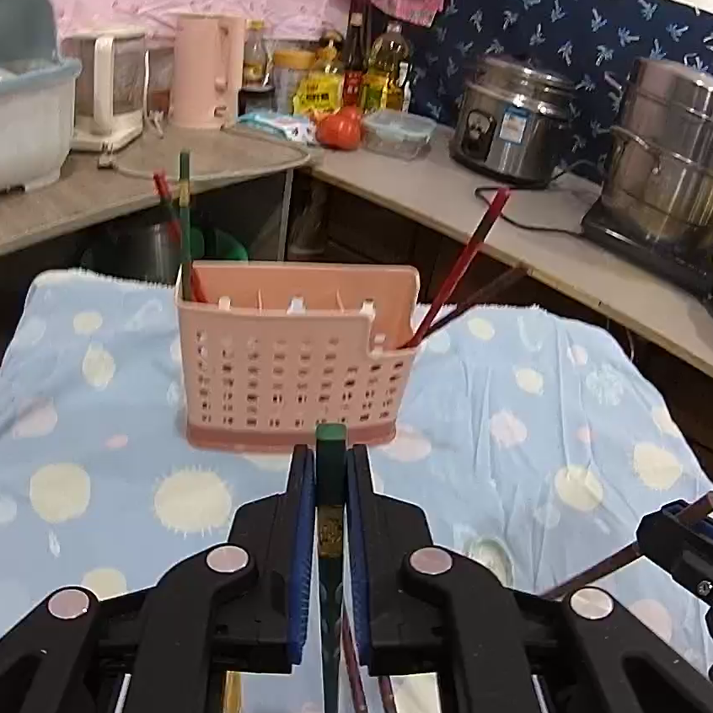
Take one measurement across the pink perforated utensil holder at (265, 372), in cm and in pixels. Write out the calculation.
Real size ≈ 17.9 cm
Opposite edges: (182, 355), (413, 360)
Size in pixels = √((413 - 182)² + (360 - 355)²) = 231 px
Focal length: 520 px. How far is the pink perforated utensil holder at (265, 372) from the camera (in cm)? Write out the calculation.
Depth = focal length × real size / size in pixels = 520 × 17.9 / 231 = 40.3 cm
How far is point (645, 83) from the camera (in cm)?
70.2
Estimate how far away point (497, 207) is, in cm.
32.6
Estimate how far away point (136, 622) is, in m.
0.069
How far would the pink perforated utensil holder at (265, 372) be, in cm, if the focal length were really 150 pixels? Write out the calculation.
Depth = focal length × real size / size in pixels = 150 × 17.9 / 231 = 11.6 cm
